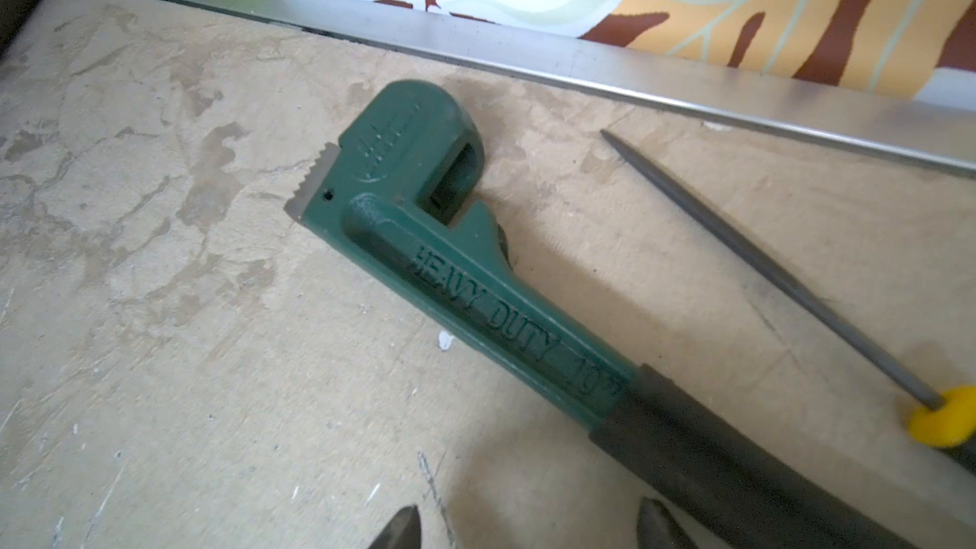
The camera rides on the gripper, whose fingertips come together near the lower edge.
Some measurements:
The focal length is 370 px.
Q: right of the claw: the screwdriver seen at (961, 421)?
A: Yes.
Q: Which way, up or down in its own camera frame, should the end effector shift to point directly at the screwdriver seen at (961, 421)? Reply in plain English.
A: To be aimed dead at the screwdriver seen at (961, 421), I should move in my camera view up.
